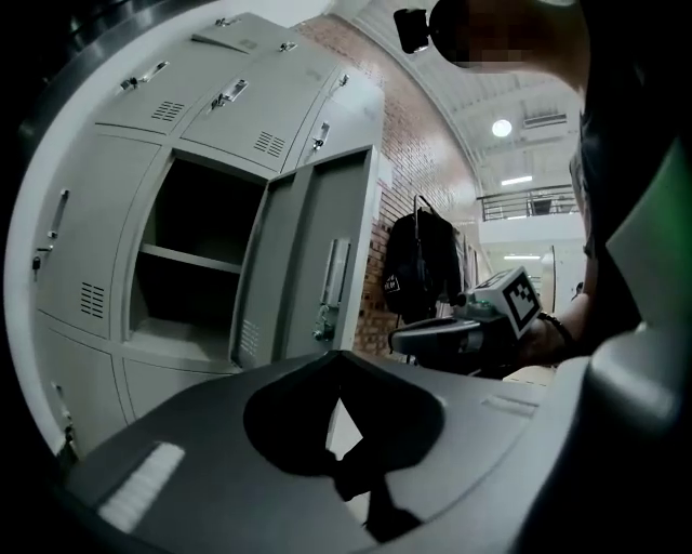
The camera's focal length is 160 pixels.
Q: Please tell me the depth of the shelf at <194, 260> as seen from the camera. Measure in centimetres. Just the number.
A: 24.6
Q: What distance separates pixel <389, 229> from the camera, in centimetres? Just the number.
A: 124.4
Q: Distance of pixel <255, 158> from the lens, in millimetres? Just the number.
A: 306
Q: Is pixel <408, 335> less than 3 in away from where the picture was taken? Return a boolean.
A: false
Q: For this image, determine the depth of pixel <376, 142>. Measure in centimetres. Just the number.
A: 55.8
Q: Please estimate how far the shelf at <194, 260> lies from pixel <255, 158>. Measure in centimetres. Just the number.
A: 26.5
